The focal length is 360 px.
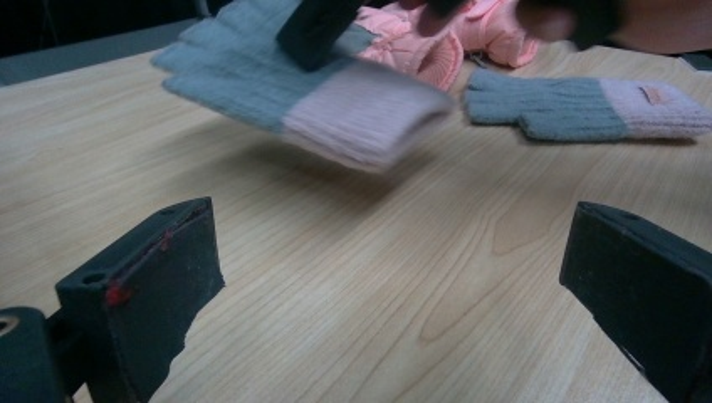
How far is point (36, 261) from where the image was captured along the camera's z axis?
0.572ft

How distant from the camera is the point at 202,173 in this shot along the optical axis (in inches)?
9.07

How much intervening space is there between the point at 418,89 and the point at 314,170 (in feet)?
0.273

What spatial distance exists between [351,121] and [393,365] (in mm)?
98

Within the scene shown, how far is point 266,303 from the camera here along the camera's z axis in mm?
152

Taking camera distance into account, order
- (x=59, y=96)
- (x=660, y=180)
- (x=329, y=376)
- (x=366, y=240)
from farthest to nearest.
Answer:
(x=59, y=96) → (x=660, y=180) → (x=366, y=240) → (x=329, y=376)

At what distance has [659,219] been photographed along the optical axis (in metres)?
0.184

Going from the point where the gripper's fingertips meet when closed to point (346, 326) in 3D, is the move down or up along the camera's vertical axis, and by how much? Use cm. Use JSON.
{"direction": "down", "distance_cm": 4.2}

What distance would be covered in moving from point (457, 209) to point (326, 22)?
113 mm

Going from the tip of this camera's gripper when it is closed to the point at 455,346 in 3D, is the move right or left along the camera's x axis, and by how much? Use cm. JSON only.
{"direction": "right", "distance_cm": 2.7}

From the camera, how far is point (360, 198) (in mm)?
205

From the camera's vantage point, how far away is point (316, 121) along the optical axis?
0.520 feet

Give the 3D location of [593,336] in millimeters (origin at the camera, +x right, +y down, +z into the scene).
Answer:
(90, 51, 136)

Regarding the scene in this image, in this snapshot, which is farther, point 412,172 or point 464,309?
point 412,172

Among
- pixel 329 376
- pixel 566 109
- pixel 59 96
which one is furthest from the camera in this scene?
pixel 59 96

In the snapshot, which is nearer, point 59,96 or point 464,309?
point 464,309

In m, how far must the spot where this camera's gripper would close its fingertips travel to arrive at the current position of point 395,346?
0.053

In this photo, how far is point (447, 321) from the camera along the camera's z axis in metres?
0.142

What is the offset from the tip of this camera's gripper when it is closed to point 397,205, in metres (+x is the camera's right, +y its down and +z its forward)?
(0.013, -0.004, 0.087)

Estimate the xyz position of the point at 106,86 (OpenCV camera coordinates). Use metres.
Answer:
(-0.247, -0.114, 0.359)

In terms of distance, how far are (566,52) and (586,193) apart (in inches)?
10.33

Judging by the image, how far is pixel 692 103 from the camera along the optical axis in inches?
9.93

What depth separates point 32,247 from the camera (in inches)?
7.16

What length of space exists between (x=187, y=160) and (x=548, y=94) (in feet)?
0.894

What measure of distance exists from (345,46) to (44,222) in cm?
19.1

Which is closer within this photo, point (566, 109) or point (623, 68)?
point (566, 109)

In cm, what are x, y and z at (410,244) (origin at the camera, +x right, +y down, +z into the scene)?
(2.7, 2.1, 17.6)
